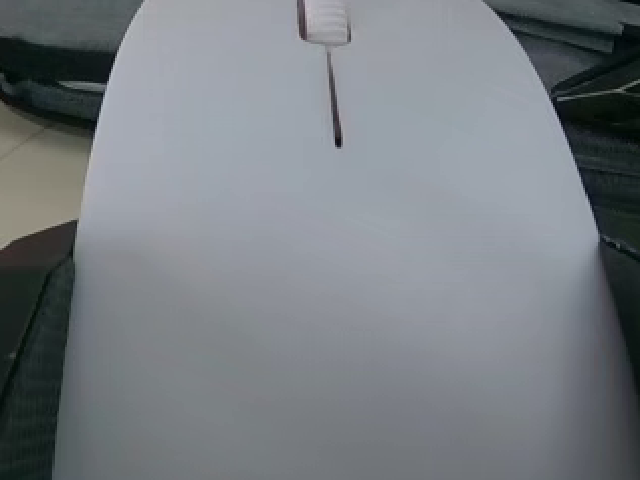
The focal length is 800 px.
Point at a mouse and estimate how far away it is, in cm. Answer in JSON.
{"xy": [348, 432], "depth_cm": 7.2}
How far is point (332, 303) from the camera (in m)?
0.077
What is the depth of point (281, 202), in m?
0.082
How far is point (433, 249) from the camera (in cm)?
8.0
